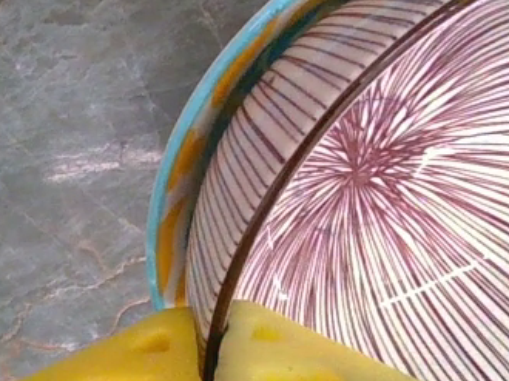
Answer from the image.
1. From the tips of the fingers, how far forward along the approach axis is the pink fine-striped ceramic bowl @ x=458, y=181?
5.2 centimetres
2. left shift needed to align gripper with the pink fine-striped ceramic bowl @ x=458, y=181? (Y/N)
N
